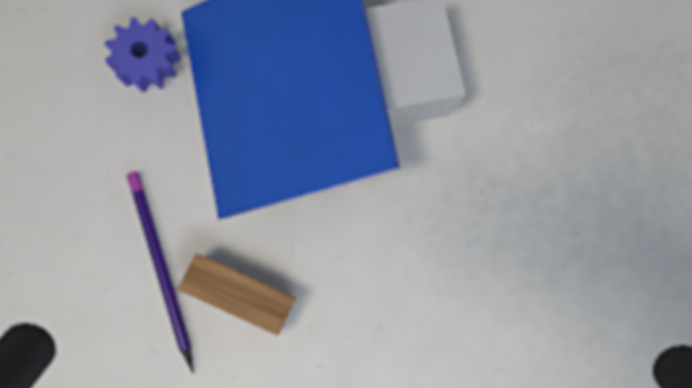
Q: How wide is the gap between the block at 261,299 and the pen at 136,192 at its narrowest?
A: approx. 7mm
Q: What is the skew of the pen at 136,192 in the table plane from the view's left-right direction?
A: approx. 71 deg
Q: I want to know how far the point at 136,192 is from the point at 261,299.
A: approx. 118mm
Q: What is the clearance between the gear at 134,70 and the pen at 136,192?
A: approx. 57mm
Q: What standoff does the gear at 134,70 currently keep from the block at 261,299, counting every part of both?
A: approx. 123mm
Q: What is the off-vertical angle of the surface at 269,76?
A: approx. 57 deg
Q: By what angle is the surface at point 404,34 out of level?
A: approx. 0 deg
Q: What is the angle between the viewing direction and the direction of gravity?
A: approx. 8 deg
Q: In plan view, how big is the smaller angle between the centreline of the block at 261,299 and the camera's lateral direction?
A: approx. 25 deg
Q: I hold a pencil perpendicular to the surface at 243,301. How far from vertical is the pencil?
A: approx. 0 deg
